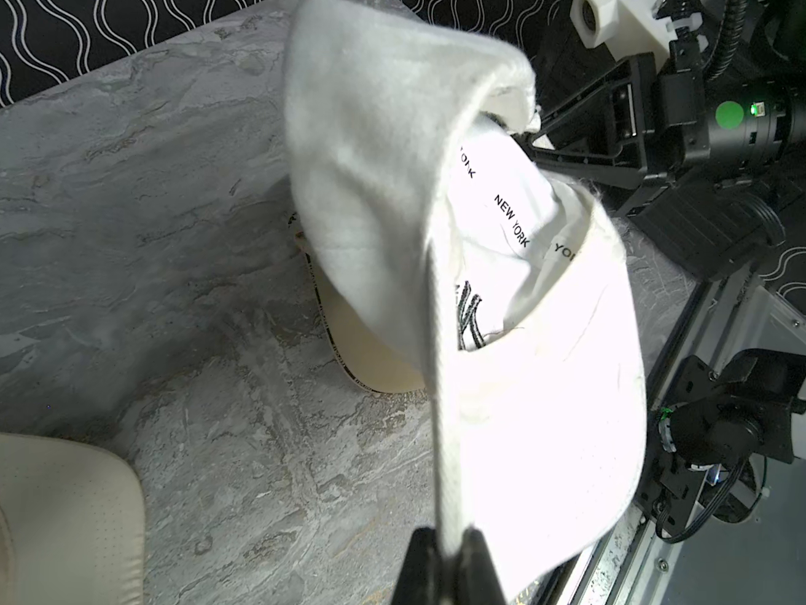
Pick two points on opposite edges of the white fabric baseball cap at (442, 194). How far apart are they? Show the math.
Physical size ≈ 20.7 cm
Endpoints: (360, 6), (594, 540)
Size in pixels = sqrt((594 - 360)^2 + (540 - 6)^2) = 583 px
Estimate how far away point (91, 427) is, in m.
0.338
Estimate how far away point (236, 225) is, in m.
0.436
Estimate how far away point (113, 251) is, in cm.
39.4
